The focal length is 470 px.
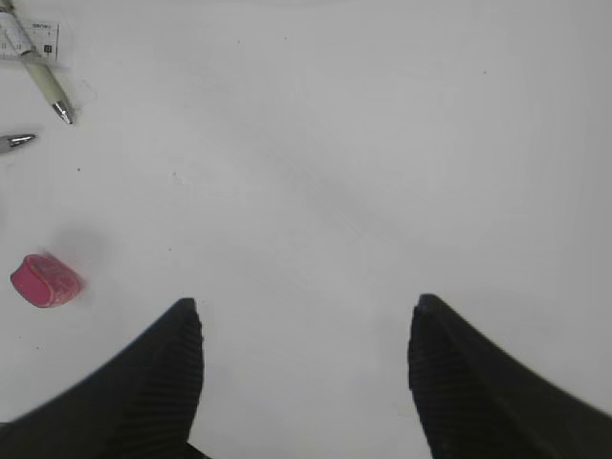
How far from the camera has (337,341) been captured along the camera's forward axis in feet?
1.17

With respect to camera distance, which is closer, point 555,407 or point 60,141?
point 555,407

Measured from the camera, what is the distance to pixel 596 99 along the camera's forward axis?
35.1 centimetres

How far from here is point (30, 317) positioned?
345 mm

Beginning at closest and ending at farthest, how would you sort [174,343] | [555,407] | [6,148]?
1. [555,407]
2. [174,343]
3. [6,148]

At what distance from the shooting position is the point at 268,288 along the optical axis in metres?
0.35

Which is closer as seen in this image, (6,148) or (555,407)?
(555,407)

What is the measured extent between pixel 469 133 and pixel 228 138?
0.18 m

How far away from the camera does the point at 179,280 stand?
34.8 cm

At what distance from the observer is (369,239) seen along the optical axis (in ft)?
1.15

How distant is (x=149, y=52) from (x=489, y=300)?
31.1 cm

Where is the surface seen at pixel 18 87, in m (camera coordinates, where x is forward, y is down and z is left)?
(0.336, -0.088, 0.205)

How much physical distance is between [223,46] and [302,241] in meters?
0.15

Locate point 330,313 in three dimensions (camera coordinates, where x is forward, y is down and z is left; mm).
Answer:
(354, 76, -17)

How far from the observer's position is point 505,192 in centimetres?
35.3

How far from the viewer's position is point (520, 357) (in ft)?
1.19

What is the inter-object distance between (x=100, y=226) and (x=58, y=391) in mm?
126

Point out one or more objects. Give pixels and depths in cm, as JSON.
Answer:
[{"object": "pink sharpener", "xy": [44, 280], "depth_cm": 31.0}]
